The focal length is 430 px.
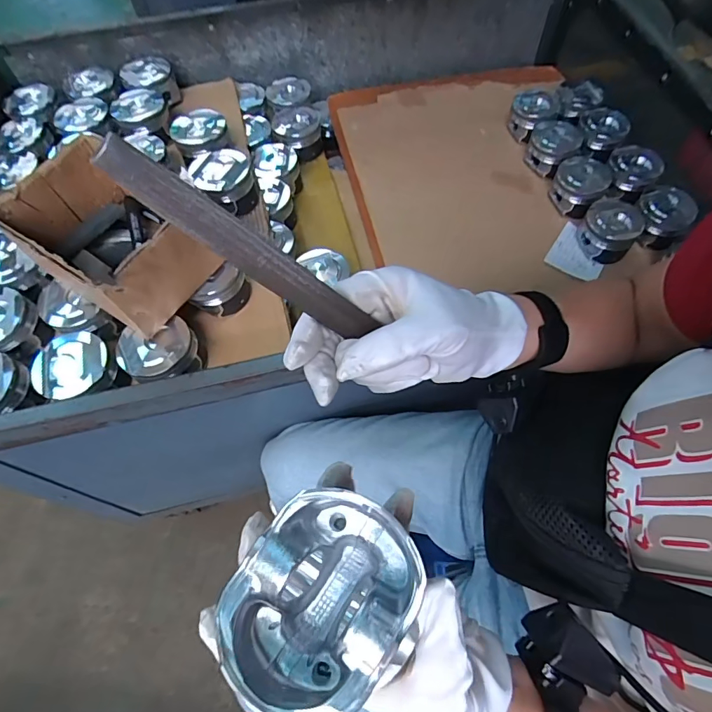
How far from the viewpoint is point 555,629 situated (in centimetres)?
24.7

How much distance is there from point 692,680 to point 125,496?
747mm

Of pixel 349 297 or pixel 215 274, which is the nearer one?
pixel 349 297

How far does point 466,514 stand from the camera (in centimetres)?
48.6

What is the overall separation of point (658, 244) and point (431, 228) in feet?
1.16

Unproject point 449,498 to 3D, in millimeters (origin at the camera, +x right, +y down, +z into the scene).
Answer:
(110, 169, 494)

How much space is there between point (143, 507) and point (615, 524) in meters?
0.78

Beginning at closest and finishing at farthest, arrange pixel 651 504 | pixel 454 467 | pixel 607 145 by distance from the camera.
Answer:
pixel 651 504, pixel 454 467, pixel 607 145

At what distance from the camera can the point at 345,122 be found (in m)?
0.88

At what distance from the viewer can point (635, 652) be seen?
0.23 metres

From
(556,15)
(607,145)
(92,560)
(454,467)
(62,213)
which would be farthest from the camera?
(92,560)

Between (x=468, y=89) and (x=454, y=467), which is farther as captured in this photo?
(x=468, y=89)

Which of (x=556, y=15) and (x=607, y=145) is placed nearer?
(x=607, y=145)

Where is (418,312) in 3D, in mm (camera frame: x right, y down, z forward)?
(35, -23, 245)

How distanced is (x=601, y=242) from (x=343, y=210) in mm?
409

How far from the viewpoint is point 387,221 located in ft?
2.40

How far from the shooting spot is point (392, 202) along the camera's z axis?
0.74 meters

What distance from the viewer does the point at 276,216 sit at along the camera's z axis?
0.69m

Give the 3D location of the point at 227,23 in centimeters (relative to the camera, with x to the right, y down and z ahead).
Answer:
(-22.0, -56.7, 81.0)

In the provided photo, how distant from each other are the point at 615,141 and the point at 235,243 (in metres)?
0.82

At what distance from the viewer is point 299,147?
31.22 inches

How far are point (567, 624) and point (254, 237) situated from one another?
280 millimetres

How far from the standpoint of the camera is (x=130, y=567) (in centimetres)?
102.4
